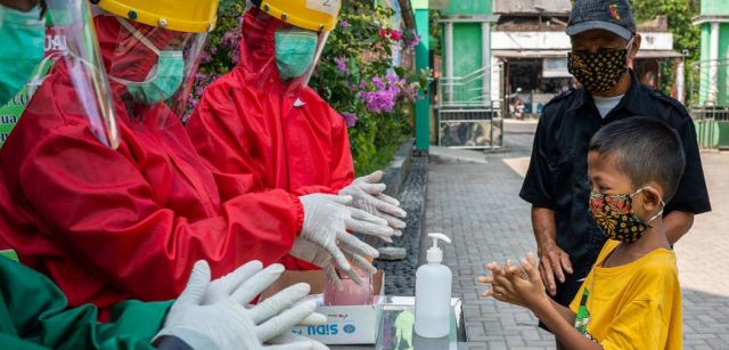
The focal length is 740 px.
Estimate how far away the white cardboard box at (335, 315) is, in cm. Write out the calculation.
Edge pixels: (260, 297), (383, 294)
Actual size ≈ 32.9 cm
Size in the image = sqrt((383 - 260)^2 + (297 - 294)^2) = 123 px
Depth = focal length * actual size / size in the image = 740 * 32.9 / 123 = 197.9 cm
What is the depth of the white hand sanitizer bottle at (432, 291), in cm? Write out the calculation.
Edge pixels: (435, 232), (432, 338)
Actual size ≈ 29.5 cm
Size in the image = sqrt((435 - 432)^2 + (338 - 232)^2) = 106 px
Depth = focal length * actual size / size in the image = 740 * 29.5 / 106 = 205.9 cm
